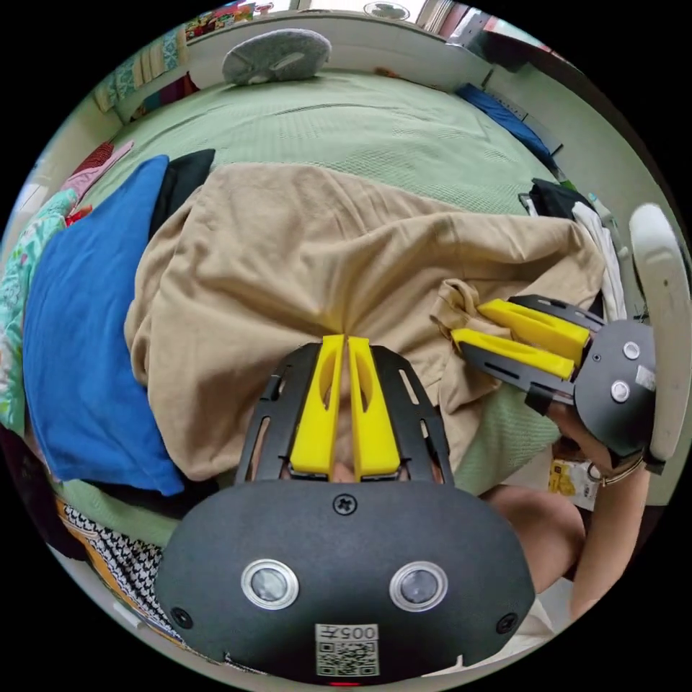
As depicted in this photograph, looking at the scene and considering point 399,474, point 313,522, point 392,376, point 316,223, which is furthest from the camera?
point 316,223

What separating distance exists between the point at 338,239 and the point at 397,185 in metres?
0.13

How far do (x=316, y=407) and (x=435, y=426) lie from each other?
0.05 metres

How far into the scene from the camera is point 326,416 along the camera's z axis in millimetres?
78

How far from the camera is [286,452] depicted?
0.210 ft

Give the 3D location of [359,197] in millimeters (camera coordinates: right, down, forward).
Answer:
(11, -170, 186)

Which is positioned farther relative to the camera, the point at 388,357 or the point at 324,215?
the point at 324,215

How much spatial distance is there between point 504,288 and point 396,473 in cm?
23.4

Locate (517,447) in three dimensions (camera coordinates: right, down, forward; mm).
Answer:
(199, 115, 173)

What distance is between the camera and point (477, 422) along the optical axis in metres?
0.17

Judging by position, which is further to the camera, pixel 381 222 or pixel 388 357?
pixel 381 222

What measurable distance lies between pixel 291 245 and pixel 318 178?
0.10m

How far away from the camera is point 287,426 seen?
7.2 cm

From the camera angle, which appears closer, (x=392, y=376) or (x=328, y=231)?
(x=392, y=376)

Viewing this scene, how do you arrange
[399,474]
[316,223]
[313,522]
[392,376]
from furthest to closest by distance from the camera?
1. [316,223]
2. [392,376]
3. [399,474]
4. [313,522]

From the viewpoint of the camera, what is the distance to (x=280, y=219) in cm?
16.0

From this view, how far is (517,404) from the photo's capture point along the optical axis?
0.578 ft

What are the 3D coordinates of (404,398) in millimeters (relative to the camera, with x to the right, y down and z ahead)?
(24, 21, 86)

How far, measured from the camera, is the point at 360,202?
185 millimetres

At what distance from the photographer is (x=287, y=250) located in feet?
0.54

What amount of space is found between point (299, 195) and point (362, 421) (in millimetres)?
220

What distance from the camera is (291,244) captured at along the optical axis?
166mm
